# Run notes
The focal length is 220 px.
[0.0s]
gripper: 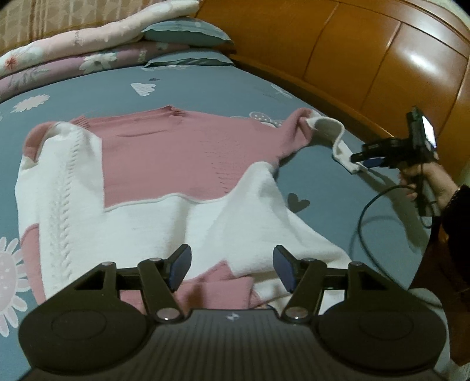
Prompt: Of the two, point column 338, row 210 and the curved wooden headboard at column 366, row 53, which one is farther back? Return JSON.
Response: {"answer": "curved wooden headboard at column 366, row 53"}

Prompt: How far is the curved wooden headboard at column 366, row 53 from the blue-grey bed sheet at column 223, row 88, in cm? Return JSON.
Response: {"answer_cm": 49.7}

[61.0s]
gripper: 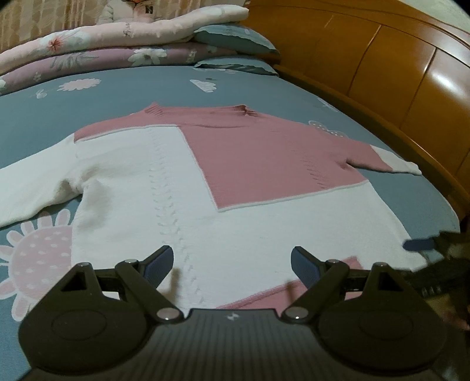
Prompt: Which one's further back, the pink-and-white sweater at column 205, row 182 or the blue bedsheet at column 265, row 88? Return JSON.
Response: {"answer": "blue bedsheet"}

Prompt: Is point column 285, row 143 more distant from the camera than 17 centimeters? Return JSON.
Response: {"answer": true}

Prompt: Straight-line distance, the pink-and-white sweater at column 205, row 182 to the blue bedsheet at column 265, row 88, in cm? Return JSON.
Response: {"answer_cm": 60.2}

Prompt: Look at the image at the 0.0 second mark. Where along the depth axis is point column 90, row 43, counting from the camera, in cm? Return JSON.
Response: {"answer_cm": 57.1}

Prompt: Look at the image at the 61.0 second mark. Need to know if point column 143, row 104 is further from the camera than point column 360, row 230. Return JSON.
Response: {"answer": true}

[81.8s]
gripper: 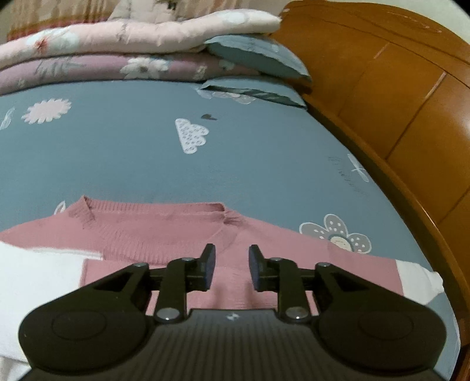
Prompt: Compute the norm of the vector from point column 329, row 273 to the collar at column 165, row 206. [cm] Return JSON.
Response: {"answer_cm": 24.5}

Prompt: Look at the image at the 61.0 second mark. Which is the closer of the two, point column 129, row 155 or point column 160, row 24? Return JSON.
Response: {"answer": "point column 129, row 155"}

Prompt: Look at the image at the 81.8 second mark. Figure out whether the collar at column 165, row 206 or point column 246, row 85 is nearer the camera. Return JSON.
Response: {"answer": "collar at column 165, row 206"}

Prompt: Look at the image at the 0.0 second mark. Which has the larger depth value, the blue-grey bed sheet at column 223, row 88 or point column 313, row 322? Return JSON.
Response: {"answer": "blue-grey bed sheet at column 223, row 88"}

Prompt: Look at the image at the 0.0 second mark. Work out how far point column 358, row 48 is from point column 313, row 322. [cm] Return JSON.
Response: {"answer_cm": 78.6}

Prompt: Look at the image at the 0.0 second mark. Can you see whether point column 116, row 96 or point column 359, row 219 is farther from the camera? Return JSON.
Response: {"answer": "point column 116, row 96"}

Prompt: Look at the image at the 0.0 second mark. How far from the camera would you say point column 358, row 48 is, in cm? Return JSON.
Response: {"answer_cm": 50.1}

